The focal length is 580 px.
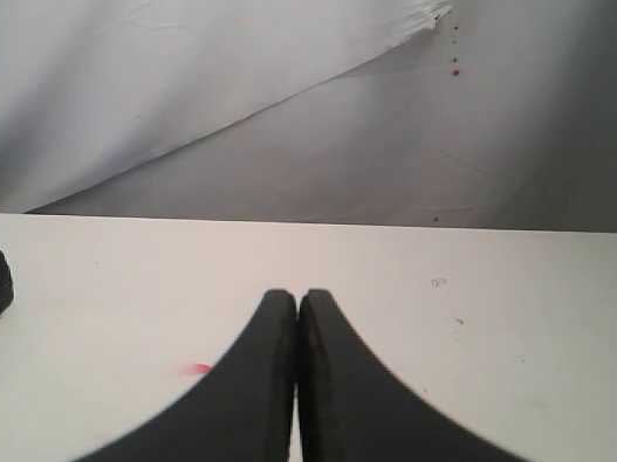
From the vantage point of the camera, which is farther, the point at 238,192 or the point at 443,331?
the point at 238,192

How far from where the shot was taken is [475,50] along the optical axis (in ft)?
2.802

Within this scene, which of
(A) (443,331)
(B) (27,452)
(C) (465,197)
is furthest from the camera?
(C) (465,197)

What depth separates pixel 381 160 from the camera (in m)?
0.943

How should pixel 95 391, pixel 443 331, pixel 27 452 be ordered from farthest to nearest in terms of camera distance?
1. pixel 443 331
2. pixel 95 391
3. pixel 27 452

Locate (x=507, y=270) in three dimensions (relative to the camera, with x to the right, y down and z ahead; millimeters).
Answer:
(205, 40, 608)

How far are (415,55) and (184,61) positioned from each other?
354mm

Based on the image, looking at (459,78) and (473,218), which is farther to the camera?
(473,218)

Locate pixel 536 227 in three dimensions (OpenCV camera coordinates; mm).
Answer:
(379, -7, 980)

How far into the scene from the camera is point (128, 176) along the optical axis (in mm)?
982

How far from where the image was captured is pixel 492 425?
416 millimetres

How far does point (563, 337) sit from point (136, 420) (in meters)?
0.352

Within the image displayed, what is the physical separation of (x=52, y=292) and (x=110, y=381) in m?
0.169

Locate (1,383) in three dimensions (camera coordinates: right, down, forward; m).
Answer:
(-0.242, 0.120, 0.459)

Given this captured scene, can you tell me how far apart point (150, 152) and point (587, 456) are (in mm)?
772

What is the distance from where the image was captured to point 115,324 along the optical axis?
0.529 meters

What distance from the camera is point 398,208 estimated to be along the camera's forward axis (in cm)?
98.0

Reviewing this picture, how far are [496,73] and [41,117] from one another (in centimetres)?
72.7

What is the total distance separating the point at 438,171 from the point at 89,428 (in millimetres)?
687

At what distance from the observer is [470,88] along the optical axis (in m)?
0.880

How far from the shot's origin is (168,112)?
924 mm

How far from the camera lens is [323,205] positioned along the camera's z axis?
38.83 inches
